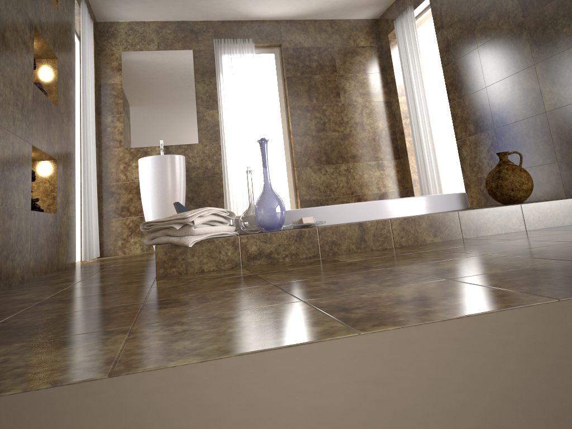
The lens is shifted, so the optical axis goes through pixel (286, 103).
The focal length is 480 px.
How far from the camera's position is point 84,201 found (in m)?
3.85

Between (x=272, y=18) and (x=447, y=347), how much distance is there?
17.5 feet

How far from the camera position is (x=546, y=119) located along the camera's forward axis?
3.42 m

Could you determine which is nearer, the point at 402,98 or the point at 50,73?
the point at 50,73

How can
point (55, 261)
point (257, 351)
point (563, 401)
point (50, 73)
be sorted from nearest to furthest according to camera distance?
1. point (563, 401)
2. point (257, 351)
3. point (55, 261)
4. point (50, 73)

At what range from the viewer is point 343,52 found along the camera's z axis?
5.87m

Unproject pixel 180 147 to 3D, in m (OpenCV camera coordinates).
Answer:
(-1.13, 0.47, 5.17)

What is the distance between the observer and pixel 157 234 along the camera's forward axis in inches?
77.6

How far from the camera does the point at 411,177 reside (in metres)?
5.43

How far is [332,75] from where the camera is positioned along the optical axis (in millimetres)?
5761

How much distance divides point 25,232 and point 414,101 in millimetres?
3893

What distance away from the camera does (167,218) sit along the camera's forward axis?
1946 millimetres

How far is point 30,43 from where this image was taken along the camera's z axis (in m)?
2.73

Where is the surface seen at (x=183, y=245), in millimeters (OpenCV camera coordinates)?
(-399, 553, 1880)

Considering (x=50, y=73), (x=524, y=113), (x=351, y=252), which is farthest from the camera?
(x=524, y=113)

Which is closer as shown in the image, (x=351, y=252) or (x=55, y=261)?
(x=351, y=252)

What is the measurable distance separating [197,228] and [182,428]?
5.05ft

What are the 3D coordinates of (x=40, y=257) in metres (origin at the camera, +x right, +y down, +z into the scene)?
(-1.38, 0.87, 2.71)

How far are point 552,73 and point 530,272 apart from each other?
2.71 m

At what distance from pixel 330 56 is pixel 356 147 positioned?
1.14 metres

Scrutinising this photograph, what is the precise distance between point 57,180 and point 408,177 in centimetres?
372

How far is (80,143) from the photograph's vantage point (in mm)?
4782

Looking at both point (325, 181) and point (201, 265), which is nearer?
point (201, 265)
